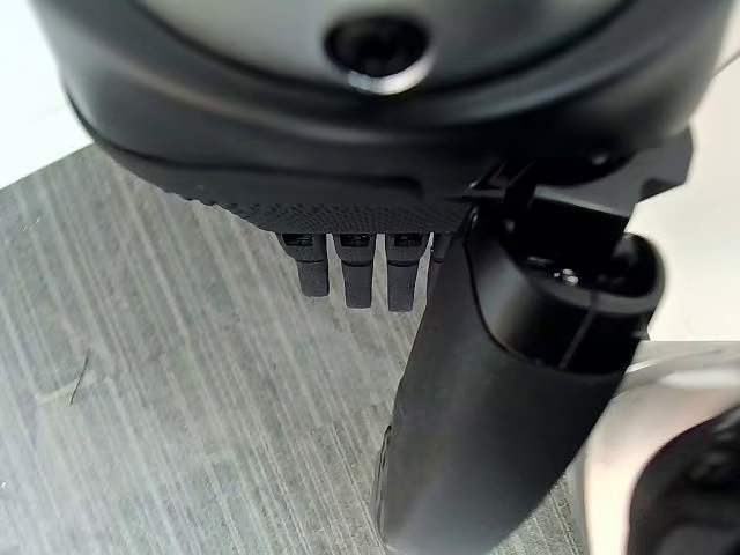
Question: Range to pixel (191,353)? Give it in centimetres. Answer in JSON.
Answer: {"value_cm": 55.7}

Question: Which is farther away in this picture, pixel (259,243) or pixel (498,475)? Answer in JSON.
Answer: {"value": "pixel (259,243)"}

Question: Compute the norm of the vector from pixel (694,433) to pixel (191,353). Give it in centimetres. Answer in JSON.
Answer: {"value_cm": 60.6}

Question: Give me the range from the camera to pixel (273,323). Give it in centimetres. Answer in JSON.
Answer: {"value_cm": 56.1}

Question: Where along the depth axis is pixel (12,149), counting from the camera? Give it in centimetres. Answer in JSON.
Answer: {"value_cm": 52.6}

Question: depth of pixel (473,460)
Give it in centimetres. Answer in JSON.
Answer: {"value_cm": 7.2}

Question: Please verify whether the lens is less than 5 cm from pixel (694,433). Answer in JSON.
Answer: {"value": false}

